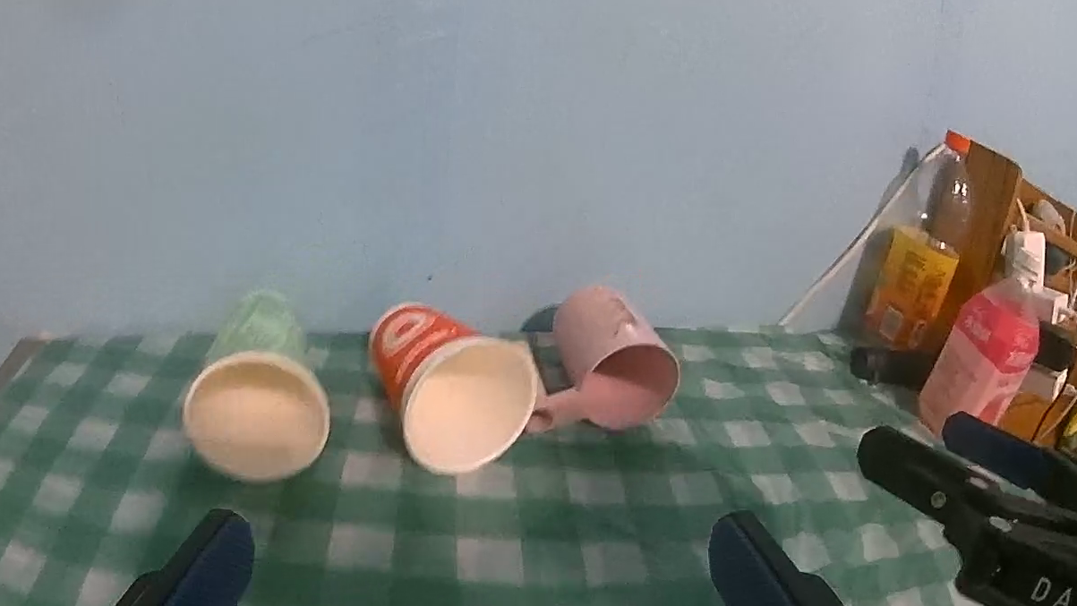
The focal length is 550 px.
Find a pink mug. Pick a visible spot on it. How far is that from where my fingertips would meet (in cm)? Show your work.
Where the fingertips would meet: pixel (476, 495), depth ≈ 13.1 cm
Pink mug: pixel (623, 372), depth ≈ 41.1 cm
Ahead = object depth - fingertip depth = 41.1 - 13.1 = 28.0 cm
Right of the fingertips ≈ 11.2 cm
Down from the fingertips ≈ -1.9 cm
Total distance = √(ahead² + right² + down²) = √(28.0² + 11.2² + (-1.9)²) = 30.2 cm
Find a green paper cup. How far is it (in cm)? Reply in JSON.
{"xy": [255, 409], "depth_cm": 33.4}
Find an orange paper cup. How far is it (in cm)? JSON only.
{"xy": [459, 388], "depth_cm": 36.9}
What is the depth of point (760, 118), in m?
0.411
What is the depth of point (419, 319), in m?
0.367
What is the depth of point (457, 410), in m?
0.364
